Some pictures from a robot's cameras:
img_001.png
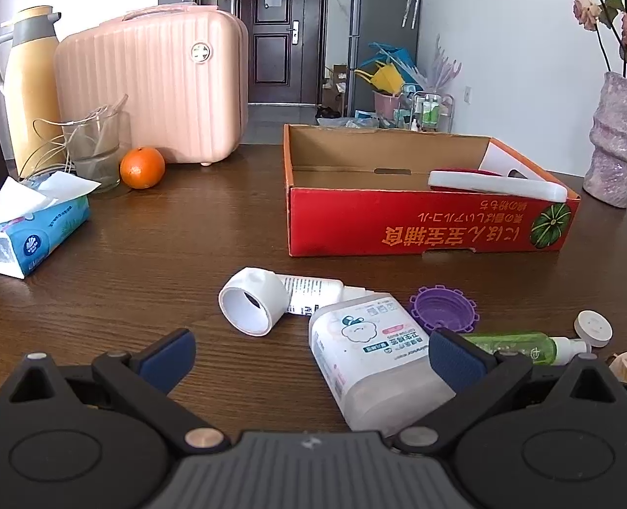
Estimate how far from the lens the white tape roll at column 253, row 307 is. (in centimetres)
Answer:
From where the picture was taken, the white tape roll at column 253, row 307 is about 25.5 centimeters away.
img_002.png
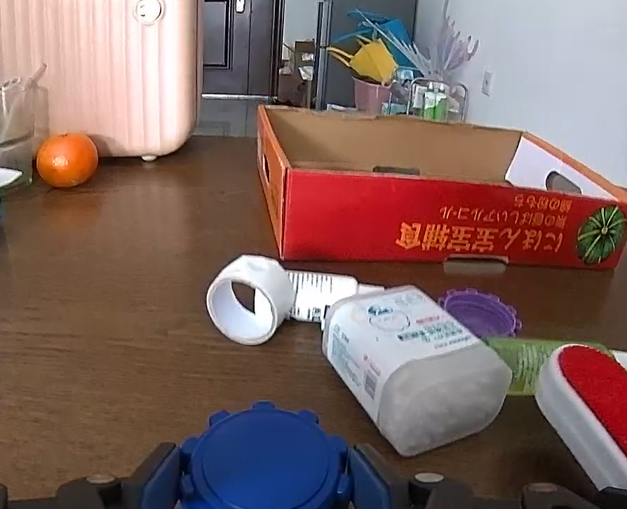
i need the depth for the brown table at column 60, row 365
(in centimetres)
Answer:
The camera is separated from the brown table at column 60, row 365 by 26.1 centimeters.
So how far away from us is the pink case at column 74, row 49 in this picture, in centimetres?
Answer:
The range from the camera to the pink case at column 74, row 49 is 49.5 centimeters.
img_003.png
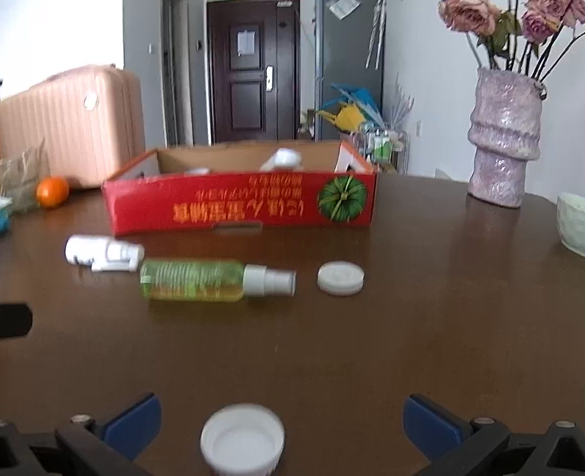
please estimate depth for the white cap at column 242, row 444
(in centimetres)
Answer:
From the viewpoint of this photo, the white cap at column 242, row 444 is 16.0 centimeters away.
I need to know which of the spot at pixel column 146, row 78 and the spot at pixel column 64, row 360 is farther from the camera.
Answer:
In terms of distance to the camera, between the spot at pixel column 146, row 78 and the spot at pixel column 64, row 360 the larger belongs to the spot at pixel column 146, row 78.
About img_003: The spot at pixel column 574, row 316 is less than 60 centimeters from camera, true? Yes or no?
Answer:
Yes
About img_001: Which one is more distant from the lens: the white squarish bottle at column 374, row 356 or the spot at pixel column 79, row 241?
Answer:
As for the white squarish bottle at column 374, row 356 and the spot at pixel column 79, row 241, the farther away is the spot at pixel column 79, row 241.
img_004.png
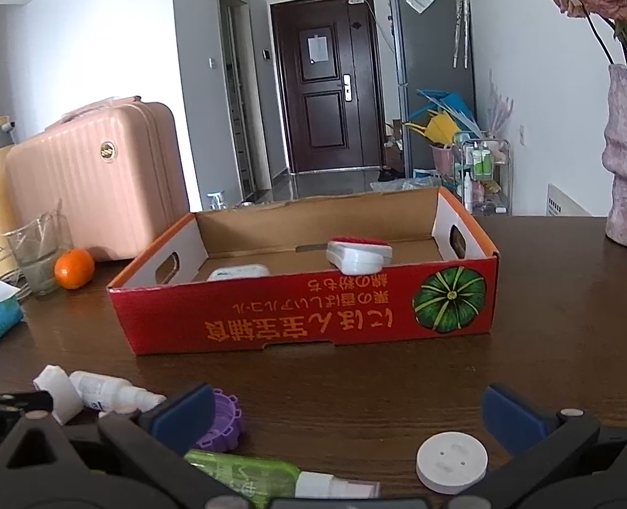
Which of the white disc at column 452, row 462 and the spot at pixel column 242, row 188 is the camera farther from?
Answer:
Checking the white disc at column 452, row 462 against the spot at pixel column 242, row 188, the farther from the camera turns out to be the spot at pixel column 242, row 188.
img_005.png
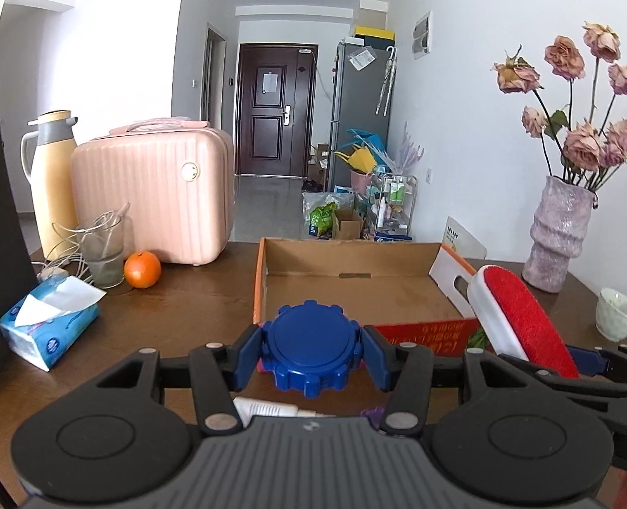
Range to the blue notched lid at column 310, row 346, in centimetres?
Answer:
From the viewpoint of this photo, the blue notched lid at column 310, row 346 is 13.7 centimeters away.
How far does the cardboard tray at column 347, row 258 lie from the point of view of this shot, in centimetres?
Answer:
The cardboard tray at column 347, row 258 appears at a camera distance of 53.0 centimeters.
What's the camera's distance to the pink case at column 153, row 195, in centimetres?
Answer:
From the lens, the pink case at column 153, row 195 is about 45.4 centimeters away.
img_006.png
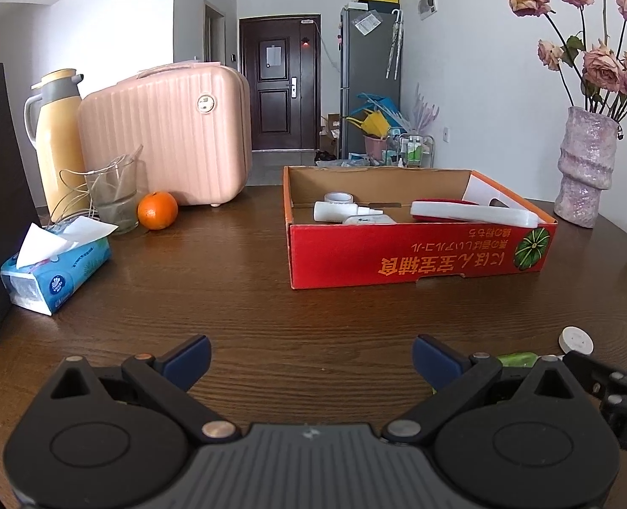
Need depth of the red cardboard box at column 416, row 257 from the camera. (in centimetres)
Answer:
Measured from the camera, the red cardboard box at column 416, row 257 is 30.6 centimeters away.
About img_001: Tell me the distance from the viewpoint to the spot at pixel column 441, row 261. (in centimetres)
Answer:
Measured from the camera, the spot at pixel column 441, row 261 is 34.8 centimeters away.
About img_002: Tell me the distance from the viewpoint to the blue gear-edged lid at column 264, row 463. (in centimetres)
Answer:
The camera sees the blue gear-edged lid at column 264, row 463 at a depth of 13.5 centimeters.
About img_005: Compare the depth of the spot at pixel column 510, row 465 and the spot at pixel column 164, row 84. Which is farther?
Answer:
Seen from the camera, of the spot at pixel column 510, row 465 and the spot at pixel column 164, row 84 the further one is the spot at pixel column 164, row 84.
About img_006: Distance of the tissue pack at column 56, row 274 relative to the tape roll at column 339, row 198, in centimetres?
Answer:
The actual distance between the tape roll at column 339, row 198 and the tissue pack at column 56, row 274 is close to 40.3 centimeters.
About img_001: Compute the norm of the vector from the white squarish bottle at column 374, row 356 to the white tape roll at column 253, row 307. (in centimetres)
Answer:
Taking depth into account, the white squarish bottle at column 374, row 356 and the white tape roll at column 253, row 307 are 9.9 centimeters apart.
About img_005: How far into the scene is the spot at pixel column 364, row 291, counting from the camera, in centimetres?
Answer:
Along the camera's viewing axis, the spot at pixel column 364, row 291 is 50.3 centimeters out.
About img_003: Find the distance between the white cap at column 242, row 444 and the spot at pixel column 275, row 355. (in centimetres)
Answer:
distance from the white cap at column 242, row 444 to the spot at pixel column 275, row 355 is roughly 8.7 centimeters
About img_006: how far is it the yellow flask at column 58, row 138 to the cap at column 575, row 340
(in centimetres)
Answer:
A straight line from the yellow flask at column 58, row 138 to the cap at column 575, row 340 would be 82.4 centimeters long.
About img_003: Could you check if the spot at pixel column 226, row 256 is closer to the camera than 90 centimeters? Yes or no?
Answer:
Yes
